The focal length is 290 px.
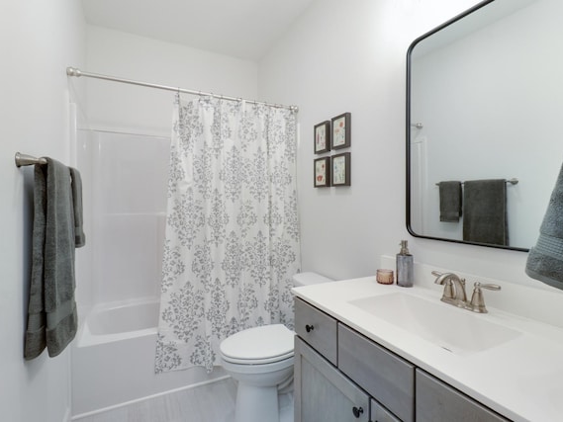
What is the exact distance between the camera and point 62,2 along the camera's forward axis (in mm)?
1463

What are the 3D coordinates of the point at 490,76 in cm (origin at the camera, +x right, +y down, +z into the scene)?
(77, -50, 108)

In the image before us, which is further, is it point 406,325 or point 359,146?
point 359,146

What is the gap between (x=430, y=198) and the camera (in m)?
1.28

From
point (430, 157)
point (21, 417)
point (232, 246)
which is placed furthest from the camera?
point (232, 246)

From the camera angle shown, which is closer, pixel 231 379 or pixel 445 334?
pixel 445 334

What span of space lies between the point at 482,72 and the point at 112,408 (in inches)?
103

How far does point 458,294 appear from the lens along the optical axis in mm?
1072

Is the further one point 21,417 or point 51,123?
point 51,123

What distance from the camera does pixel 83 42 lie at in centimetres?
209

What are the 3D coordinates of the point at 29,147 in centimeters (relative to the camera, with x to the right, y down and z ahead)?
(-92, -23, 102)

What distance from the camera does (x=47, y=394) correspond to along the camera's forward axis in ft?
4.03

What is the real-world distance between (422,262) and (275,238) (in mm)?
1039

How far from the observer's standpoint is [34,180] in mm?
1012

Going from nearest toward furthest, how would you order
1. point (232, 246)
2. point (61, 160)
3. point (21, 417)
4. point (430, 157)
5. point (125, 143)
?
point (21, 417), point (430, 157), point (61, 160), point (232, 246), point (125, 143)

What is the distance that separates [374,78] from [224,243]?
1.32 m

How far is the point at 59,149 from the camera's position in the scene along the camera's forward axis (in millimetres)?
1477

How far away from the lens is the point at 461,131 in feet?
3.86

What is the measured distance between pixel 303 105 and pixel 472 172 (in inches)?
51.6

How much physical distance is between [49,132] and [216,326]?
4.69ft

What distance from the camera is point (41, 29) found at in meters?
1.12

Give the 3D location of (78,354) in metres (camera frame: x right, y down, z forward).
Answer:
(-1.22, 0.86, 1.67)

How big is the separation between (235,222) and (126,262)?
1267mm
